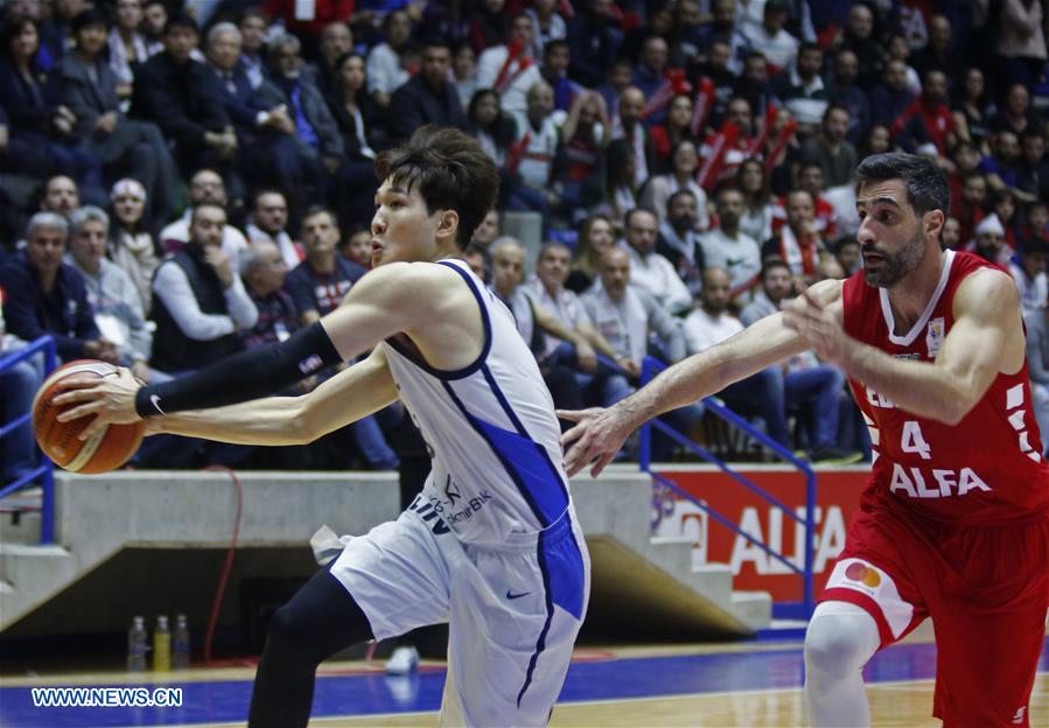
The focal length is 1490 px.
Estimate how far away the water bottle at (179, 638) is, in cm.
858.6
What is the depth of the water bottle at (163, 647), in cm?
851.6
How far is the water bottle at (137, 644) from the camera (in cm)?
839.1
